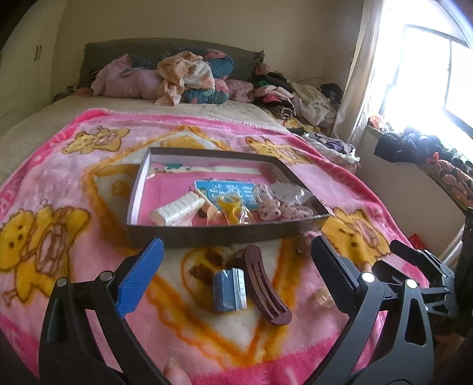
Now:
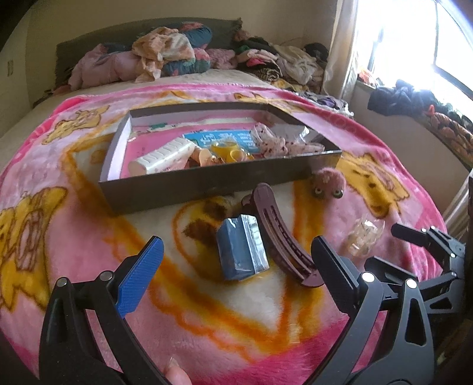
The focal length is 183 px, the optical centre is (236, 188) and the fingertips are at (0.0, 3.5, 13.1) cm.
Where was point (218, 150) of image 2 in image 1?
[224, 205]
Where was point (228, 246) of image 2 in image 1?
[220, 288]
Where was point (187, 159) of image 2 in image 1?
[197, 210]
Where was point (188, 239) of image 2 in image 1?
[191, 278]
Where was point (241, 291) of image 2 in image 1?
[225, 319]
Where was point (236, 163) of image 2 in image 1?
[235, 225]
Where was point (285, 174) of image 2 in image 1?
[275, 234]
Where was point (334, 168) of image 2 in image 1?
[318, 230]
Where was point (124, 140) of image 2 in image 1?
[143, 178]
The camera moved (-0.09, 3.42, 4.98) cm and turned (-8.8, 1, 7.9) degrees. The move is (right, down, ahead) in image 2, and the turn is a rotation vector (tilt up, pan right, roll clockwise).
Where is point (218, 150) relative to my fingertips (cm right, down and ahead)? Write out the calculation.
Same point in image 1: (224, 205)
Lens distortion: small
With the camera's turn undone = (224, 205) rotated by (8.8, -1, -7.9) degrees = (221, 179)
Shift in y = 179 − 150 = 29 px
Pixels from centre = 179 − 188 = -9 px
Depth = (focal length × move down − pixels from centre × move ahead) ÷ shift = (183 × 3.42 − (-9) × 4.98) ÷ 29 = (625.86 − (-44.82)) ÷ 29 = 670.68 ÷ 29 = 23.1 cm
Right of the camera = (x − centre x) × depth ÷ focal length = (218 − 236) × 23.1 ÷ 183 = -2.3 cm
Down from the camera = (y − centre y) × depth ÷ focal length = (150 − 188) × 23.1 ÷ 183 = -4.8 cm
Offset = (right, down, depth) − fingertips = (-2.3, -4.8, 23.1) − (0.0, 3.5, 13.1) = (-2.3, -8.3, 10.0) cm
Would closing now pinch that exact spot? no
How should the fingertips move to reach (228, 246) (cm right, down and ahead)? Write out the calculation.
Same point in image 1: (220, 288)
Lens distortion: too large to triangulate
Depth ≈ 11.8 cm
Right of the camera ≈ -0.5 cm
Down from the camera ≈ 3.9 cm
Offset = (right, down, depth) − fingertips = (-0.5, 3.9, 11.8) − (0.0, 3.5, 13.1) = (-0.5, 0.4, -1.3) cm
Would closing now pinch that exact spot? yes
